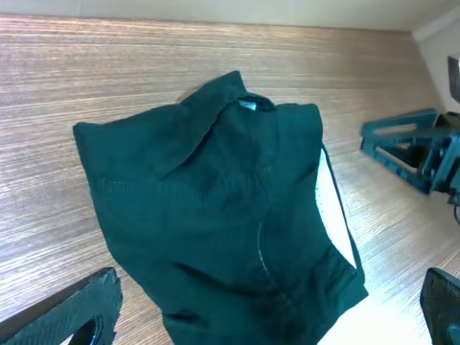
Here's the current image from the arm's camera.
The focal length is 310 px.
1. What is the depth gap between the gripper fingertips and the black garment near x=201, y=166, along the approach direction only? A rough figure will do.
25 centimeters.
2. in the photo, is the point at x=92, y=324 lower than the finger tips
Yes.
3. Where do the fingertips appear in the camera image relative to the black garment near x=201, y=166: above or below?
Below.
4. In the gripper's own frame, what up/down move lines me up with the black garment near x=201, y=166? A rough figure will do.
8 centimeters down.
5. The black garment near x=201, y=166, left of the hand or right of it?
Left.
